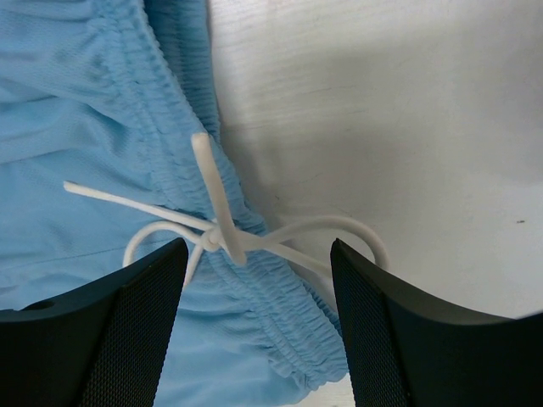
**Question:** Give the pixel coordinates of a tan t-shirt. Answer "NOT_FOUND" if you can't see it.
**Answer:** NOT_FOUND

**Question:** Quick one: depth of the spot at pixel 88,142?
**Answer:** 193 mm

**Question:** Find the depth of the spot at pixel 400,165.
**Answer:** 189 mm

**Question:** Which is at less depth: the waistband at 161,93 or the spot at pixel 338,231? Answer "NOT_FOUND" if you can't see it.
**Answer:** The waistband at 161,93

